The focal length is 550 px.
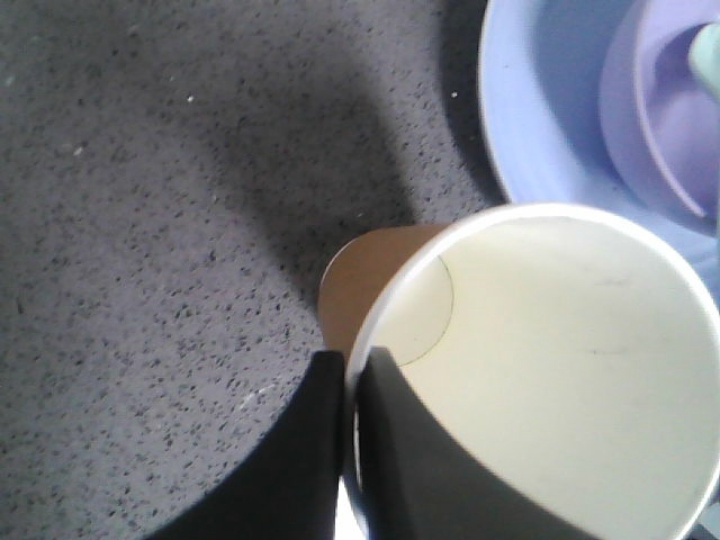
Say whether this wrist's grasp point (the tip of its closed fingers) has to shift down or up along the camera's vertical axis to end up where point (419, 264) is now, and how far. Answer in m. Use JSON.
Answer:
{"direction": "up", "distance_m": 0.027}

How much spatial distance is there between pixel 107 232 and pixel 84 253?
1.2 cm

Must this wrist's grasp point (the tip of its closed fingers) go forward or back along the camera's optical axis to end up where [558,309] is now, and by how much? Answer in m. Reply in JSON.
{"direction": "forward", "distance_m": 0.041}

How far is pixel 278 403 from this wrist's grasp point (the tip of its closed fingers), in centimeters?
12.7

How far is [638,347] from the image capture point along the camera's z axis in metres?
0.141

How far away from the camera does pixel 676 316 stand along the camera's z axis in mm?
131

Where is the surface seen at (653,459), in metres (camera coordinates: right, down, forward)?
(0.071, 0.050, 0.132)

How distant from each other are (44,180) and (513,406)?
197mm

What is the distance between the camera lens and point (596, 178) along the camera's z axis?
26.3cm

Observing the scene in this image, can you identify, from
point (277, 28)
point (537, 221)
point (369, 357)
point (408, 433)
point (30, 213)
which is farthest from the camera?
point (277, 28)

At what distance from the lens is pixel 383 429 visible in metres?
0.085

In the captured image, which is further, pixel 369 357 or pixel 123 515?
pixel 123 515

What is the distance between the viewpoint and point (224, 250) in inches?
9.38

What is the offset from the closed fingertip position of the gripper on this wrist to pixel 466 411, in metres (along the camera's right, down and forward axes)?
(0.037, 0.022, 0.057)

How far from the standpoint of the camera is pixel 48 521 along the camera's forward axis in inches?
8.60

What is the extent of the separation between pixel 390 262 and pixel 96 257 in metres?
0.154

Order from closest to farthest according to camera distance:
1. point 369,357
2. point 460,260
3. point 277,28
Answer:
point 369,357 → point 460,260 → point 277,28

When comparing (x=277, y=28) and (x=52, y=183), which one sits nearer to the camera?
(x=52, y=183)

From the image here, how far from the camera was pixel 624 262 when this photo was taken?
0.130m

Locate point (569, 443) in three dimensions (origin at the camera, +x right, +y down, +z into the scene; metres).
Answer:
(0.057, 0.052, 0.147)

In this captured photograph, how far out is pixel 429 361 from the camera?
21.1 centimetres

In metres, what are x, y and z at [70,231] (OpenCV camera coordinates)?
(-0.113, -0.006, 0.227)

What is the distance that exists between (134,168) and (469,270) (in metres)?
0.143

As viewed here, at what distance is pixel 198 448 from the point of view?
0.757 feet

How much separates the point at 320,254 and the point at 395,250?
0.109 metres

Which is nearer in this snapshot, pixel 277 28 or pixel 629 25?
pixel 629 25

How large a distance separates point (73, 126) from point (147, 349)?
97 mm
